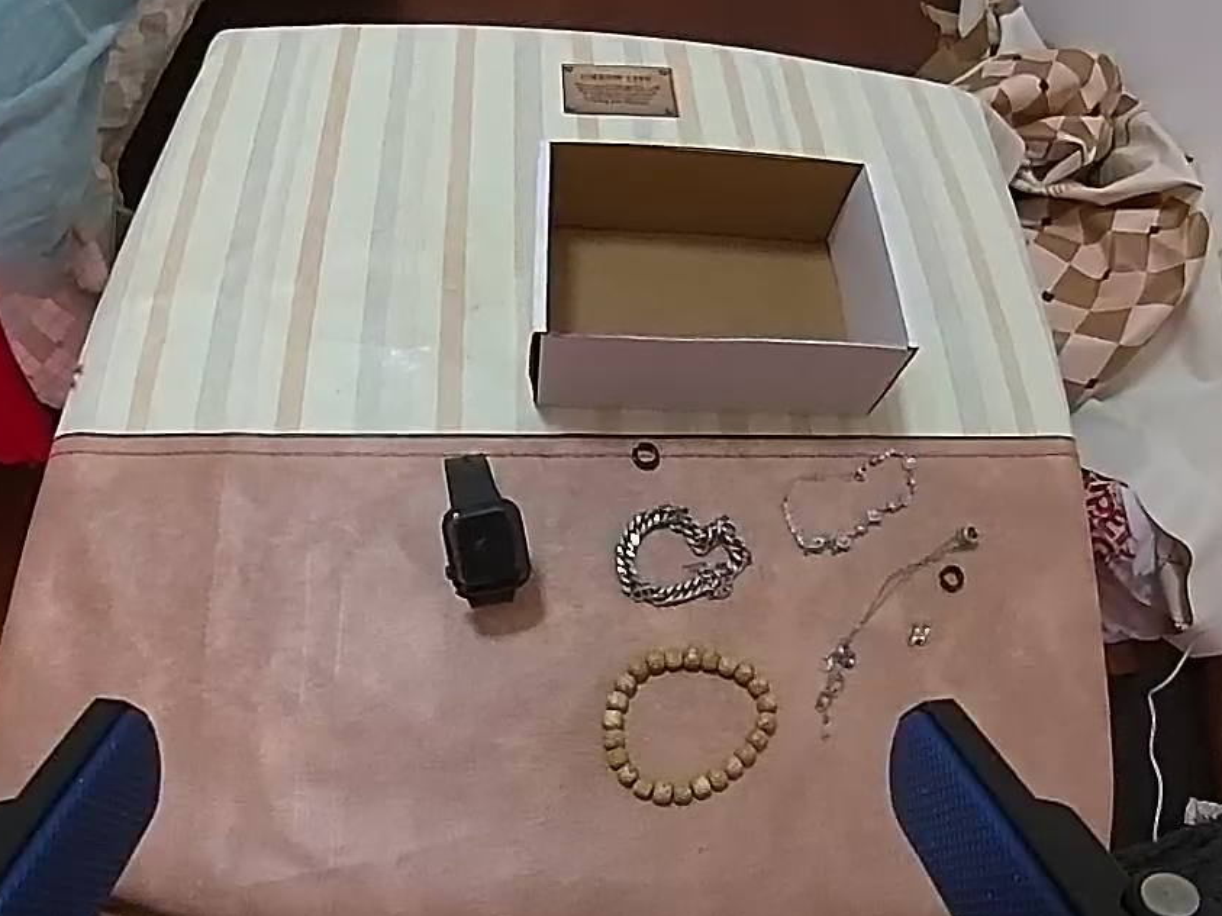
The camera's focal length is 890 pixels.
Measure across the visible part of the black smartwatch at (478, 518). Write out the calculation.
Actual size ≈ 7.1 cm
Edge pixels: (466, 453), (496, 604)
Apparent size = √((496 - 466)² + (604 - 453)²) = 154 px
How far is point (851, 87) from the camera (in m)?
0.56
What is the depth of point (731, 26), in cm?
125.1
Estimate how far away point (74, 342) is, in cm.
58.7
